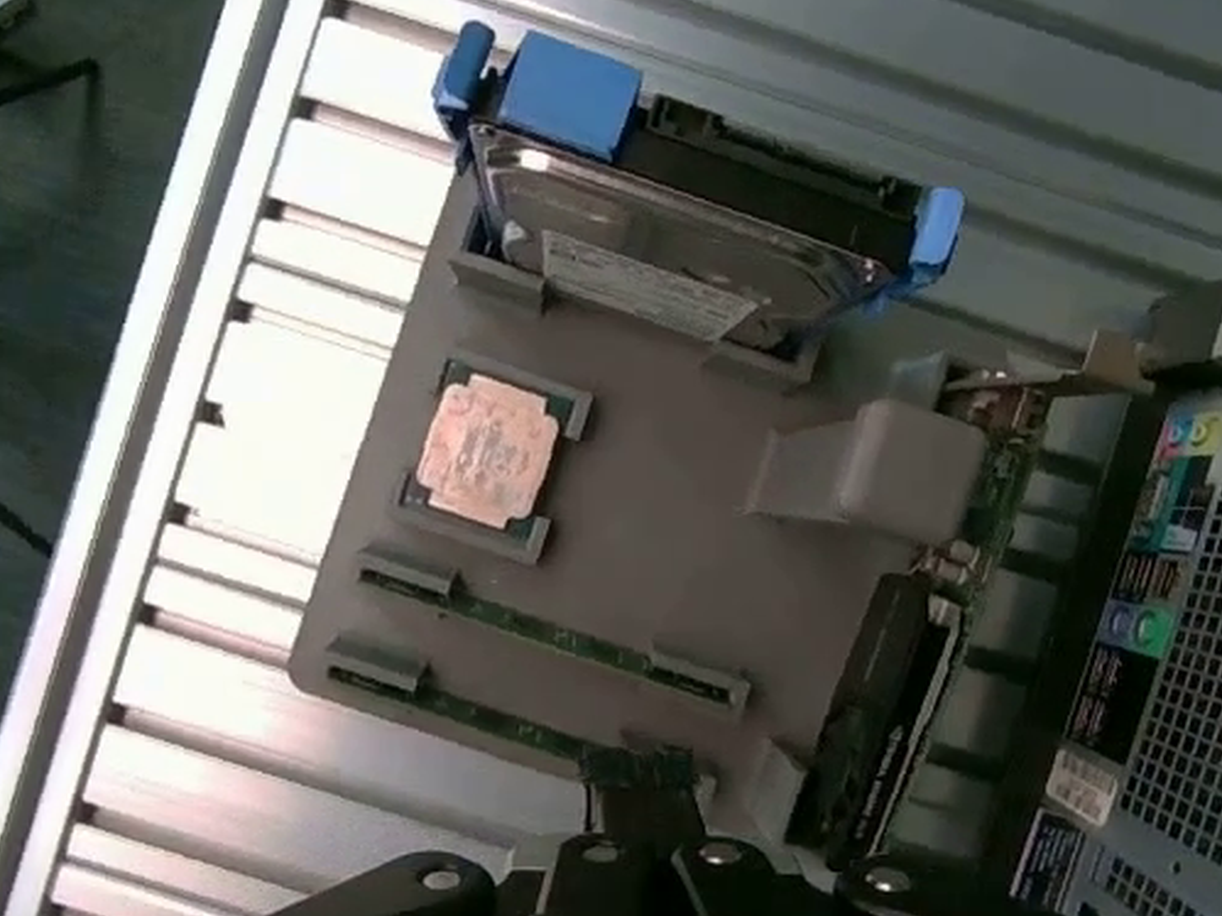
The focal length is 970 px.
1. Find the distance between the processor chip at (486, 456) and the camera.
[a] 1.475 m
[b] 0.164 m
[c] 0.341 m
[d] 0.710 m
[c]
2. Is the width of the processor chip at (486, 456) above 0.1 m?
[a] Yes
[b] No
[b]
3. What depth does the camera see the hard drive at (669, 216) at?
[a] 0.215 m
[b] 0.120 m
[a]
